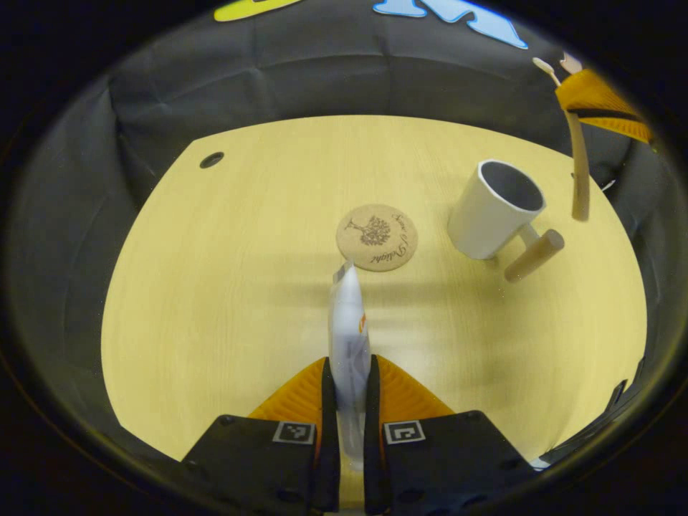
**Can you tell if pixel x=256, y=253 is closer to the camera than pixel x=357, y=178?**
Yes.

**Distance between pixel x=358, y=211 and pixel x=311, y=426 please
In millimetres, please. No need to be exact.**
About 264 mm.

**Depth of pixel x=311, y=426 from the viewer (millimetres)? No need to be exact.**
About 64 mm.

**Distance of pixel x=358, y=211 from camera < 100 mm?**
No.

**Which is at less depth: pixel x=533, y=276 or pixel x=319, y=124?**
Pixel x=533, y=276.

**Guess how far pixel x=291, y=223 is from the lens. In millimetres, please. No need to be exact.**
About 282 mm.

